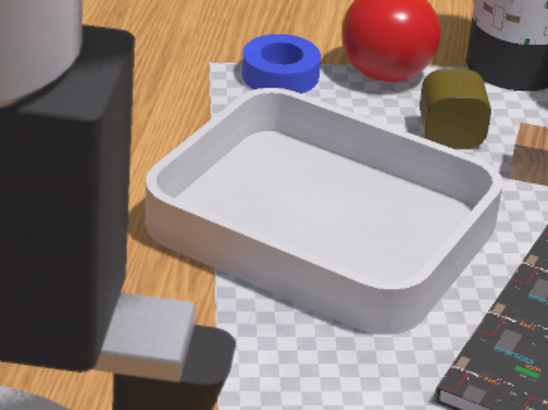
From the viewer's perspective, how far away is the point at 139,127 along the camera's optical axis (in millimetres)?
1015

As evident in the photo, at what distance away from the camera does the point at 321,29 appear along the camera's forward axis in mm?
1139

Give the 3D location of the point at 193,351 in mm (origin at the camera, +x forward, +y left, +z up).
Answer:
(325, 18, -33)

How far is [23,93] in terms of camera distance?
27.1 cm

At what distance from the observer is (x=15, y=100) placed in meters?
0.273

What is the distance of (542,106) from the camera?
1062 mm

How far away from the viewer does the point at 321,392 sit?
810 mm

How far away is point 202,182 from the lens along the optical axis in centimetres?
96.0

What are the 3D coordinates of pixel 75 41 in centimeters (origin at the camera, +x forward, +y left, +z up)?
(28.3, 3.9, 3.2)

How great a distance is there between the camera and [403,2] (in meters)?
1.043

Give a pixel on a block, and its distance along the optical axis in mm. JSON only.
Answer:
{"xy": [535, 154], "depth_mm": 969}
